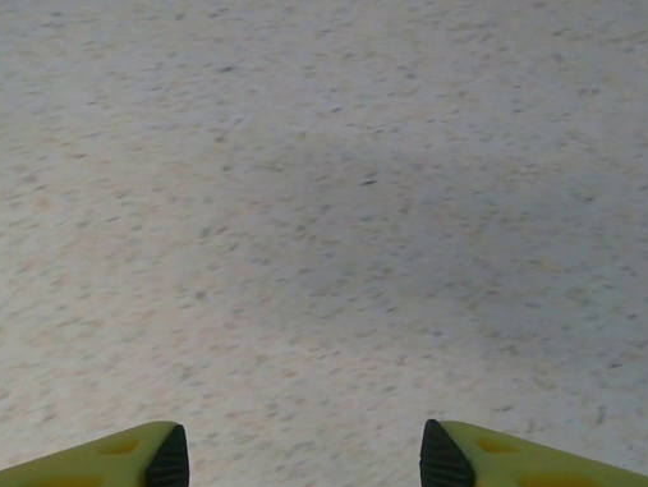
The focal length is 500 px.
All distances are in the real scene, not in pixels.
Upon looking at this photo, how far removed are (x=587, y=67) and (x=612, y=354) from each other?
160 millimetres

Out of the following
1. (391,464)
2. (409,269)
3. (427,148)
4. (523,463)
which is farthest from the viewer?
(427,148)

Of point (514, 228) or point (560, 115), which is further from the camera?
point (560, 115)

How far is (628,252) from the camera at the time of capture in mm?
254

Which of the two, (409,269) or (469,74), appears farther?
(469,74)

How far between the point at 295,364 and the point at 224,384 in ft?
0.111

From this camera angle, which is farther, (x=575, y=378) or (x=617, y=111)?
(x=617, y=111)

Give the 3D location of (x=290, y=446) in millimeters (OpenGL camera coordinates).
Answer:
(-15, -90, -218)

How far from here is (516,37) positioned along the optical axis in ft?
0.965

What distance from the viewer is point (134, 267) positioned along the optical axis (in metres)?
0.240

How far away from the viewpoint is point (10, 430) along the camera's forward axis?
214 mm

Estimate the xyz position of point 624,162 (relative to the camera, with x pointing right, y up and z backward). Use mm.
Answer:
(157, 42, -271)

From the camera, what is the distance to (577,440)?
0.224 m

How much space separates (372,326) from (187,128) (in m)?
0.142

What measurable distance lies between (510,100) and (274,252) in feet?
0.507

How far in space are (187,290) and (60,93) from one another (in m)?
0.136

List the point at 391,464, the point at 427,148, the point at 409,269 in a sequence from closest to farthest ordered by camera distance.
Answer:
the point at 391,464 < the point at 409,269 < the point at 427,148

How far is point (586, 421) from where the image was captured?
0.227m

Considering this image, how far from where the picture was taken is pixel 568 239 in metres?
0.255

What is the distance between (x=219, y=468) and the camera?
8.39 inches

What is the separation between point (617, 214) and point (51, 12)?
13.10 inches

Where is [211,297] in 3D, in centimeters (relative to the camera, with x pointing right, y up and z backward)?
(-5.4, -2.6, -23.8)

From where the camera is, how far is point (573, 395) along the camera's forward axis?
0.757ft
